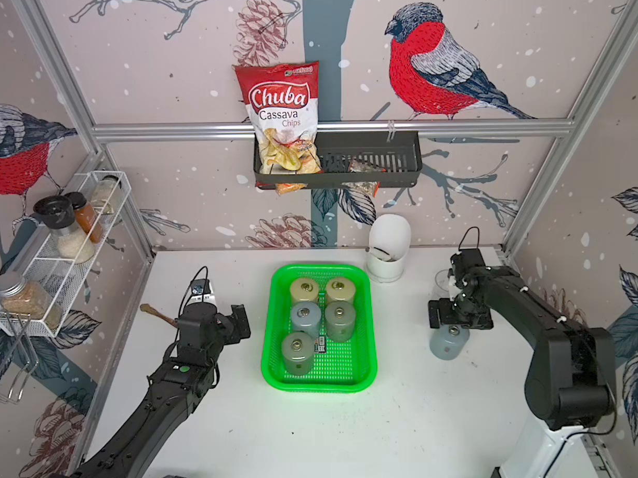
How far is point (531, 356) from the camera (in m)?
0.539
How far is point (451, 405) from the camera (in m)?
0.902
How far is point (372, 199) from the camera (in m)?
1.166
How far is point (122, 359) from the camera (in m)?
0.981
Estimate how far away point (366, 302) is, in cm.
97.8
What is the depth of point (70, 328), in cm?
89.3
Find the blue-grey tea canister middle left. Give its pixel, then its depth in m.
(305, 316), 0.951 m
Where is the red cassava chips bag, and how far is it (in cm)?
(286, 127), 85.4 cm
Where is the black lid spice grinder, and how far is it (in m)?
(70, 241), 0.747 m
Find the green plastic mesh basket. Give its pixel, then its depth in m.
(276, 325), 0.934 m
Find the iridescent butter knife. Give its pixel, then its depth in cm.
(143, 307), 108.2 cm
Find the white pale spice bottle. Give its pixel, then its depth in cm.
(105, 190), 87.3 cm
